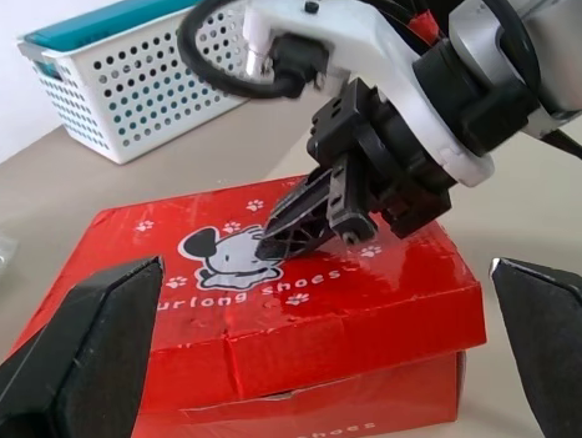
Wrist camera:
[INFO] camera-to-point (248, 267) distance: 9 inches
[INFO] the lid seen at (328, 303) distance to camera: 8 inches
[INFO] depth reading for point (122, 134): 21 inches
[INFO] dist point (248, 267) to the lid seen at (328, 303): 2 inches
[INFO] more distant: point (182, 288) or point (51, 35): Point (51, 35)
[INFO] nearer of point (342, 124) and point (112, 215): Point (342, 124)
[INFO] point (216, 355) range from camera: 8 inches
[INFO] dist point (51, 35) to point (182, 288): 17 inches
